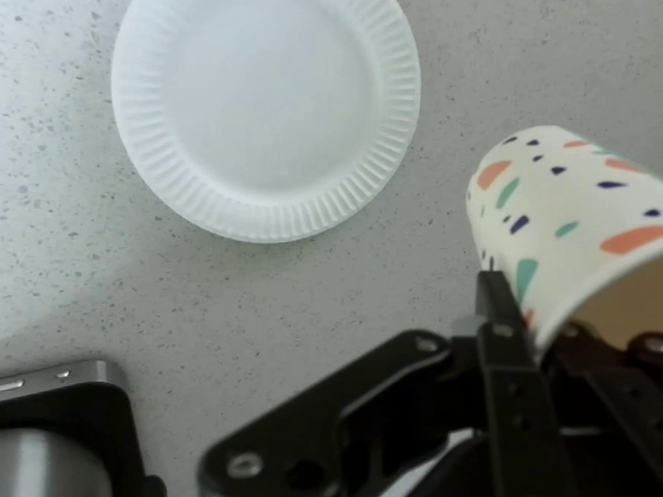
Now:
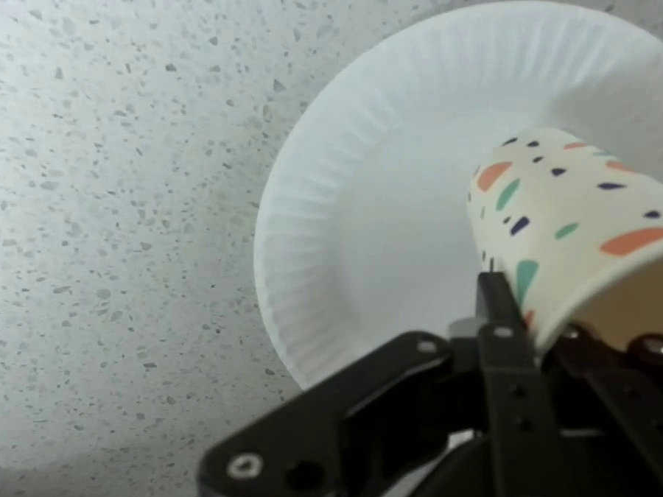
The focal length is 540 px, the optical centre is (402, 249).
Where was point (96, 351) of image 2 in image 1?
[34, 236]
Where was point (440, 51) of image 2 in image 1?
out of view
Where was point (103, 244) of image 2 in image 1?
[14, 157]
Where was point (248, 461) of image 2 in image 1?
on the gripper
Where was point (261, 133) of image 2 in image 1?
[98, 55]
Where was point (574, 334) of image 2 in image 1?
on the gripper
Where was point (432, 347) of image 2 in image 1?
on the gripper
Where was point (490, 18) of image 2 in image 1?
out of view
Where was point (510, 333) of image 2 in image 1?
on the gripper
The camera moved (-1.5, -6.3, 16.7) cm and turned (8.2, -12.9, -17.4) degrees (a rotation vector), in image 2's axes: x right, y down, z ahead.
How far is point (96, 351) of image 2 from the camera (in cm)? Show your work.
Match in image 1: (34, 236)
Lens distortion: small
Corrected for the turn = (34, 236) rotated by (-8.2, 12.9, 17.4) degrees = (198, 230)
Disparity in y = 230 - 351 = -121 px
Pixels from centre = 230 - 249 = -19 px
Depth = (focal length × move down - pixels from centre × move ahead) / disparity = (540 × (-6.3) - (-19) × 16.7) / (-121) = (-3402 - (-317.3)) / (-121) = -3084.7 / (-121) = 25.5 cm
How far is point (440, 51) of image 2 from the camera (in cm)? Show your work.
Match in image 1: out of view, so can't triangulate
Depth ≈ 21.3 cm
